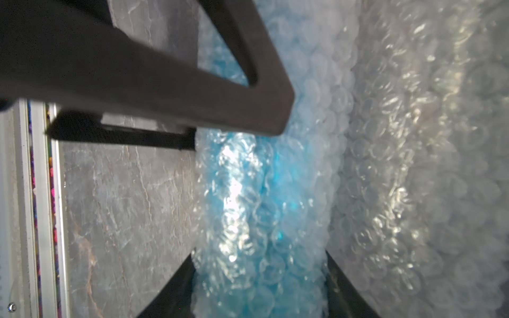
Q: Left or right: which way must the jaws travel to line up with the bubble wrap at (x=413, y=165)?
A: Easy: right.
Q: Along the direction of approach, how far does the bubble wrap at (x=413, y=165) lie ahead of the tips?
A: It's 1.9 centimeters.
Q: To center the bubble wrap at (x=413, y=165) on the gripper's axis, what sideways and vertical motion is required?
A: The gripper should go 8.2 centimeters to the right and 4.2 centimeters up.
